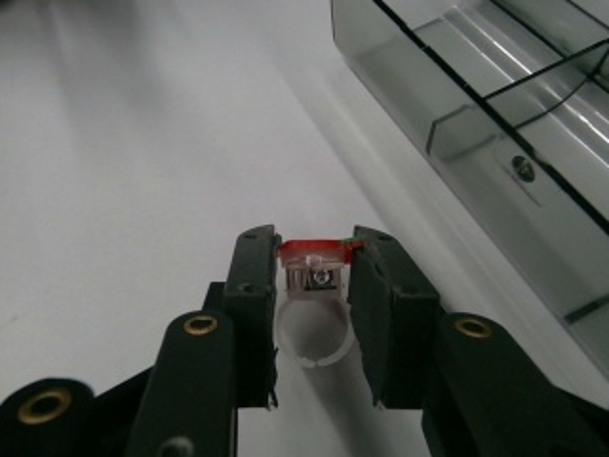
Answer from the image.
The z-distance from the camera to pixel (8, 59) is 0.20 metres.
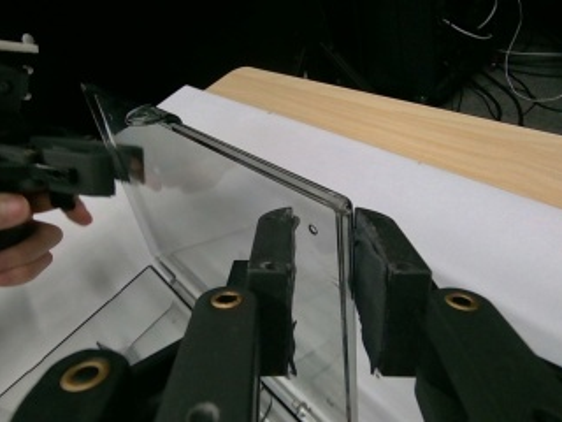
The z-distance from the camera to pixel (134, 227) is 0.38 metres.
